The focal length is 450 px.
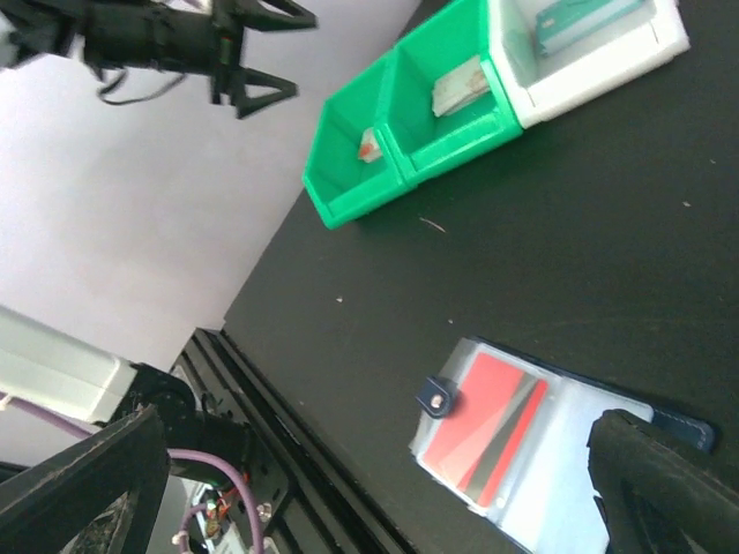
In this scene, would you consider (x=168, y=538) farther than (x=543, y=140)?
Yes

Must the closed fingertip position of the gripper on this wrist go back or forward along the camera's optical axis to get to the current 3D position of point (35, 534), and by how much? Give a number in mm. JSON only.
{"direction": "back", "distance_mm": 36}

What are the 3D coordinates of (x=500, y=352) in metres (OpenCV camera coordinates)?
(0.093, 0.051, 0.309)

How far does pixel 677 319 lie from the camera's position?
25.3cm

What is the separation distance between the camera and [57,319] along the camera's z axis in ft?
2.06

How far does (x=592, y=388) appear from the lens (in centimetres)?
25.6

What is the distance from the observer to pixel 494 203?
0.40 meters

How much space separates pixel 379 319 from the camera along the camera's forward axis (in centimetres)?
43.2

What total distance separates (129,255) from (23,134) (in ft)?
0.64

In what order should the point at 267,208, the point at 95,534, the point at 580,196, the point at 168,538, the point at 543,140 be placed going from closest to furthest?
the point at 95,534
the point at 580,196
the point at 543,140
the point at 168,538
the point at 267,208

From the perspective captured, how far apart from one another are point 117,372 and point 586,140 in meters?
0.43

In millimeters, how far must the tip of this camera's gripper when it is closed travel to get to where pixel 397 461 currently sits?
267

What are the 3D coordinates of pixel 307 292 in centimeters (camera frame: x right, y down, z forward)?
(-6.9, 1.7, 54.8)

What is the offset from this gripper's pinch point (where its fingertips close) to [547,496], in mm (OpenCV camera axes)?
(98, 87, 152)

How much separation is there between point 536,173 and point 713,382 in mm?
209

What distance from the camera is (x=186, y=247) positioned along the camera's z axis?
697 mm

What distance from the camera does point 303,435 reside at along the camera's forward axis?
16.98 inches

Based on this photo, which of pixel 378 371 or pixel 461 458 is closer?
pixel 461 458

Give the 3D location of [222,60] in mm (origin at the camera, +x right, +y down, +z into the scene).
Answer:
(-138, -211, 435)

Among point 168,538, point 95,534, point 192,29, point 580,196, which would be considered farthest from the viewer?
point 168,538

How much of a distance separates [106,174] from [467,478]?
0.60 meters

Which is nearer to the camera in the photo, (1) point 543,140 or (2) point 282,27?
(1) point 543,140

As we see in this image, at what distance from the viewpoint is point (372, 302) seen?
1.479 ft

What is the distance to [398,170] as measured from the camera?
445 millimetres

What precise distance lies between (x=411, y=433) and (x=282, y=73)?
1.983 ft

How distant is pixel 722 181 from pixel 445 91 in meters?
0.31

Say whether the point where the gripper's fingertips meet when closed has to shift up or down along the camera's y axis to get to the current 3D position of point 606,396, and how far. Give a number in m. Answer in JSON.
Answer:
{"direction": "down", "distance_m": 0.032}
